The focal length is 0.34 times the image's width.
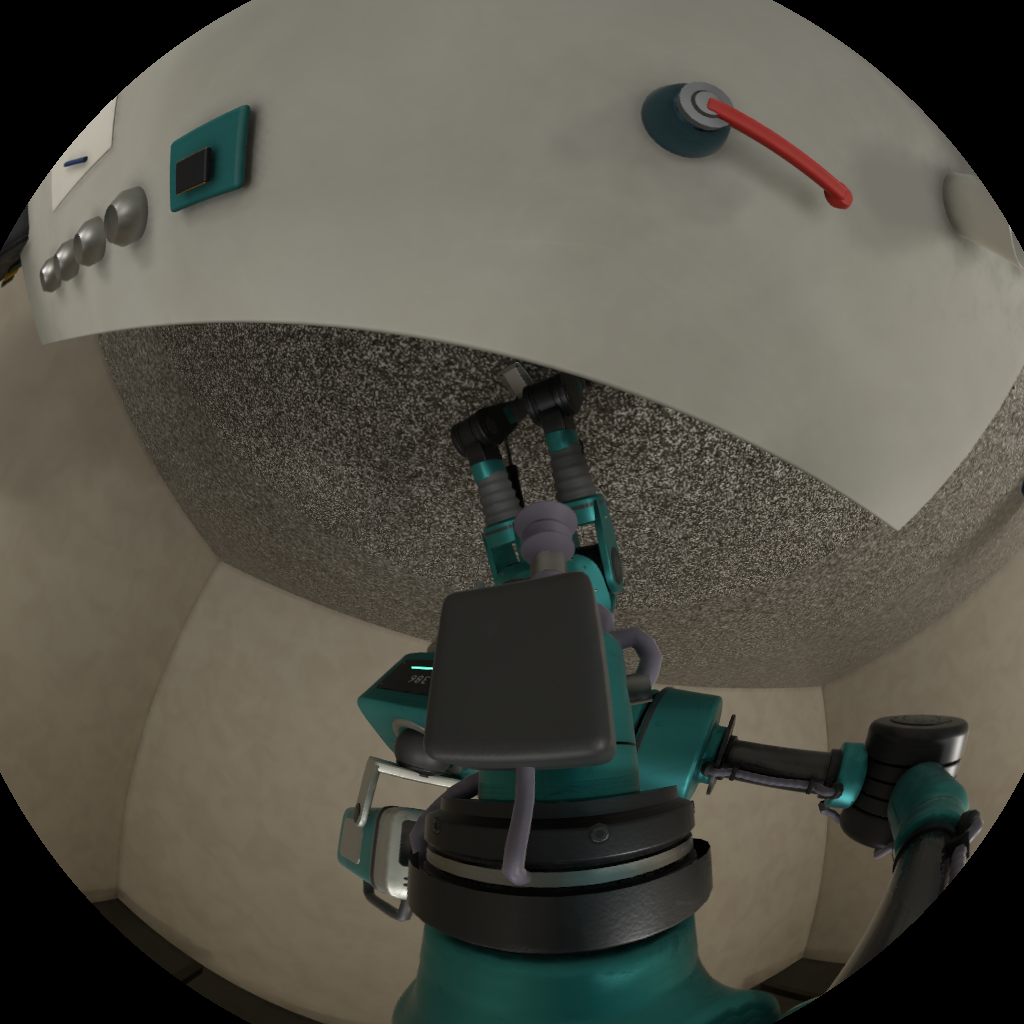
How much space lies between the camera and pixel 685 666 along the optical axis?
3.005m

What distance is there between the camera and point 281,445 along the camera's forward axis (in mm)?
1562

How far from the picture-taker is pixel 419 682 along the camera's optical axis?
36.4 centimetres

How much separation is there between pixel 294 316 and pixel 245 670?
3996mm

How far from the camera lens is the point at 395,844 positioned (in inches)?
7.76

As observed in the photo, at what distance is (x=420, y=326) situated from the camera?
28.7 cm

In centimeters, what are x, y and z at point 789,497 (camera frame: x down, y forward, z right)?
(-6.8, 125.5, 129.7)

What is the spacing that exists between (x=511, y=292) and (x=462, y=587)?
222.0cm

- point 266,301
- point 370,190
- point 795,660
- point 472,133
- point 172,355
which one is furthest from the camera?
point 795,660

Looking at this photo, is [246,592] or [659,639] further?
[246,592]

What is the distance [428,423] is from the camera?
133.7 cm

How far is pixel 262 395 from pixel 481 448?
1339 mm

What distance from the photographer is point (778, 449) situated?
30.7 cm

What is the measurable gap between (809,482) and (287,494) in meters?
2.880

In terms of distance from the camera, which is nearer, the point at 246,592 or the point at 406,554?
the point at 406,554

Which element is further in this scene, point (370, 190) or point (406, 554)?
point (406, 554)

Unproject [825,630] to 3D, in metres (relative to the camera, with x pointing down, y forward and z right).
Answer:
(1.120, 2.182, 2.964)

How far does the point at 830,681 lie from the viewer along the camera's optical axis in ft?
11.592

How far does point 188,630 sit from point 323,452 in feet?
11.445

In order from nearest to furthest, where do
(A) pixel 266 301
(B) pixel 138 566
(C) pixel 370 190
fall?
(C) pixel 370 190
(A) pixel 266 301
(B) pixel 138 566

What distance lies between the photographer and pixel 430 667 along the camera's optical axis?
39.2cm

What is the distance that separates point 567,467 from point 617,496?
2.847 feet

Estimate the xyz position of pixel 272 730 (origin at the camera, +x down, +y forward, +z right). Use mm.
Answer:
(2170, 2370, -2378)
